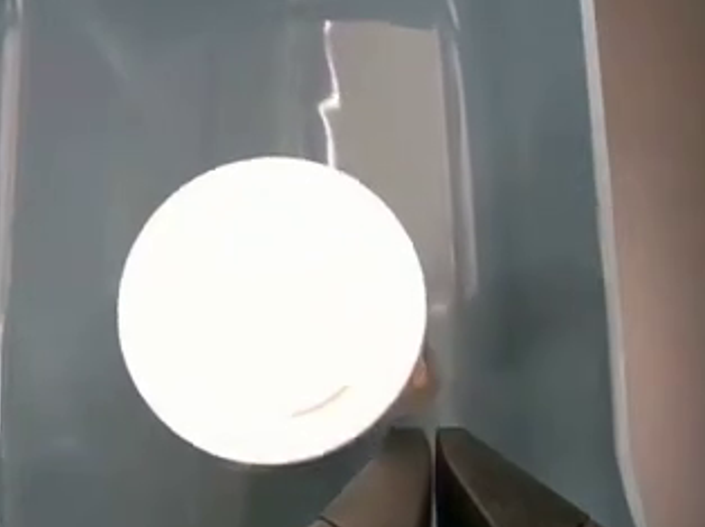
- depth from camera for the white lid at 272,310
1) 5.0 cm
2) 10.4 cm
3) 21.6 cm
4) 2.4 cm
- 2) 10.4 cm
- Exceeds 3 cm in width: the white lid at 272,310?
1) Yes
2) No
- 1) Yes
